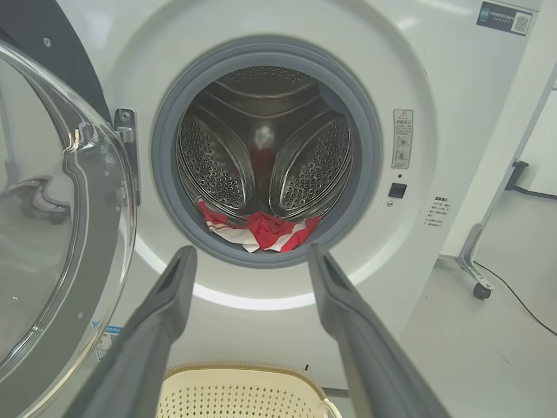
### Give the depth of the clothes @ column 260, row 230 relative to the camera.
48.8 cm.

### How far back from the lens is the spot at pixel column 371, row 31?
32.0 cm.

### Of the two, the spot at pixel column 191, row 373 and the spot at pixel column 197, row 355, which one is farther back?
The spot at pixel column 197, row 355.

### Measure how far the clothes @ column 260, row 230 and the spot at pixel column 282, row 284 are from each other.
9.5 cm.

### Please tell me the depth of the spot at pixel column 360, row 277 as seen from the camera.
45.2 cm.

